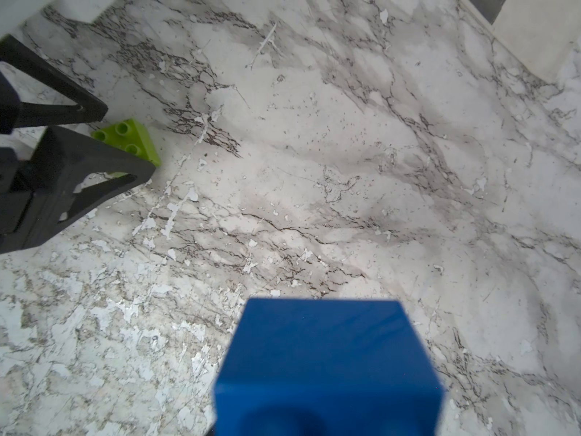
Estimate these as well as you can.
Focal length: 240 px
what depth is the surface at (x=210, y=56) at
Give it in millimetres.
roughly 216 millimetres
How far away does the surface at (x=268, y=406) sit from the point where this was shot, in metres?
roughly 0.049 metres
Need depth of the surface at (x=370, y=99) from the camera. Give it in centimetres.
roughly 22.5 centimetres
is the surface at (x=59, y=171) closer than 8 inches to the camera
yep
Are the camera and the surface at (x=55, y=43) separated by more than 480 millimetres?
nope
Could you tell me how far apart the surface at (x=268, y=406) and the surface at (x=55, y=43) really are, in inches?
roughly 11.4 inches
